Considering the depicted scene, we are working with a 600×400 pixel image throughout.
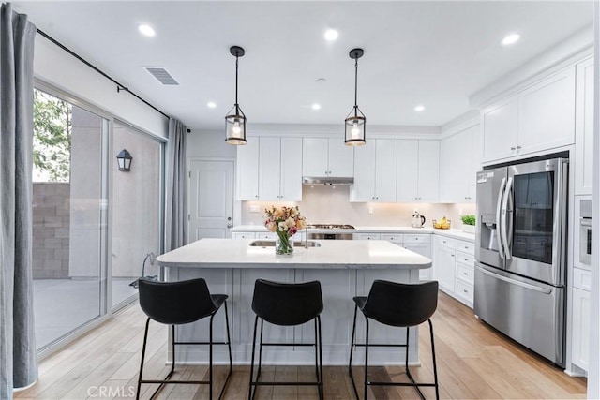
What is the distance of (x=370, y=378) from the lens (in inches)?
85.7

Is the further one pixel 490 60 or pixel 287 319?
pixel 490 60

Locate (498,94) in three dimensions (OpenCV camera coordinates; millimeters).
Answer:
(2125, -1135, 3025)

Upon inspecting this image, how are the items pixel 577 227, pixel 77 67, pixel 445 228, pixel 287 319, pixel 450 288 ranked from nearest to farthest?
pixel 287 319, pixel 577 227, pixel 77 67, pixel 450 288, pixel 445 228

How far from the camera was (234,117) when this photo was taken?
2.48 metres

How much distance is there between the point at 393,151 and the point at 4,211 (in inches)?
188

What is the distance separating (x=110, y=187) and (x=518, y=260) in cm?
427

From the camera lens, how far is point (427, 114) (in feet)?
13.9

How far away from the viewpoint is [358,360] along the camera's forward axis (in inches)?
92.4

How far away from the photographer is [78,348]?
8.43ft

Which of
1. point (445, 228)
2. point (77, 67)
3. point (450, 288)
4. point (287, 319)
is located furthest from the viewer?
point (445, 228)

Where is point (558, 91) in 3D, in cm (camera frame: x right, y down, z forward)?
(220, -93, 240)

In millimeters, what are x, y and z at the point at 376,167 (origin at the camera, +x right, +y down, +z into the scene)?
(1326, -569, 4898)

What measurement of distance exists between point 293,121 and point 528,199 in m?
3.27

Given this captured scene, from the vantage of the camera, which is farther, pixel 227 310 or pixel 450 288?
pixel 450 288

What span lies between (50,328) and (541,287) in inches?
172

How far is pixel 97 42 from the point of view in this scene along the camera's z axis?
239 cm

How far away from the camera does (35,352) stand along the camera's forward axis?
2.06 metres

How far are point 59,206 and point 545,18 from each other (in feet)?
13.9

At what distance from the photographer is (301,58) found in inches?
102

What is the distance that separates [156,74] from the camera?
296 centimetres

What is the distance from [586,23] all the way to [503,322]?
2625 millimetres

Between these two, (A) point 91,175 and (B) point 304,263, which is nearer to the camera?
(B) point 304,263
